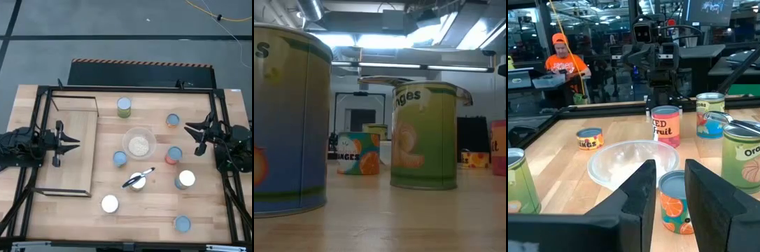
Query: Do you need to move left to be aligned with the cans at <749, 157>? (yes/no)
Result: no
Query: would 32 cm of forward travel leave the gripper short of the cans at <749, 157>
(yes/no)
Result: no
